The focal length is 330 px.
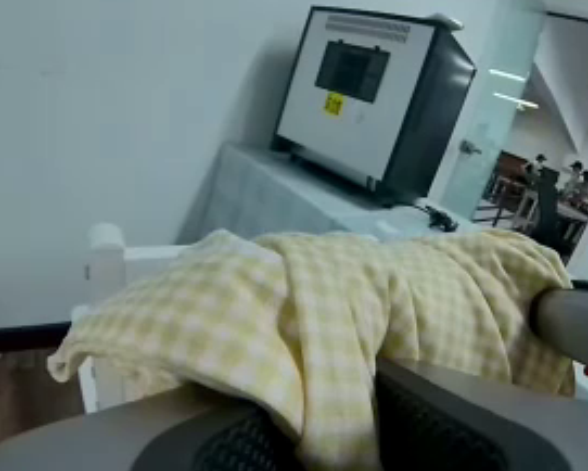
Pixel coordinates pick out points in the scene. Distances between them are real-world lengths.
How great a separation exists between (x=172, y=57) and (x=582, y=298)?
1.005 m

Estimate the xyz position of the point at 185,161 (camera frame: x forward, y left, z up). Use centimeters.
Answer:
(100.4, 34.5, 22.6)

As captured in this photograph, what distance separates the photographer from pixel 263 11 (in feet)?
2.896

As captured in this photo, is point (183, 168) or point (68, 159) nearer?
point (68, 159)

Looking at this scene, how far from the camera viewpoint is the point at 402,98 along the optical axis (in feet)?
2.277

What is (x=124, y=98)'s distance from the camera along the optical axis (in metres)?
0.812

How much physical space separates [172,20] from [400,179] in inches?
29.82

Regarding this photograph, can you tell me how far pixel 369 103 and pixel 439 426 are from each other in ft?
2.615

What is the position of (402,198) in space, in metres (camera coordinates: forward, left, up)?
(0.891, -0.308, 0.103)

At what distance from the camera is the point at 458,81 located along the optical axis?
79.2cm

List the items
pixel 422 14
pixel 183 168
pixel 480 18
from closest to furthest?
pixel 183 168 → pixel 422 14 → pixel 480 18

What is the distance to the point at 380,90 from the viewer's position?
2.394 feet

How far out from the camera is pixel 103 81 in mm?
758

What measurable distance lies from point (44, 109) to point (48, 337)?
0.745 m

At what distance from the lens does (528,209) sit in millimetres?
3817

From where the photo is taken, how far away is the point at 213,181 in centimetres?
108.2

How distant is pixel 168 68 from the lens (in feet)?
2.737

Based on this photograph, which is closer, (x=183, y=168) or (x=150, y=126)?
(x=150, y=126)

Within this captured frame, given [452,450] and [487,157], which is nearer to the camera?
[452,450]

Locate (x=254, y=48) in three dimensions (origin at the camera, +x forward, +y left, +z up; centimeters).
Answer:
(93.6, 13.7, 58.3)

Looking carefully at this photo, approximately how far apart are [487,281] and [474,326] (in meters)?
0.020

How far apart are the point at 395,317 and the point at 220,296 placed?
2.15 inches

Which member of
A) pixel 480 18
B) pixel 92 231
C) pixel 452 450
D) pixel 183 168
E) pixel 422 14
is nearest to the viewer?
pixel 452 450
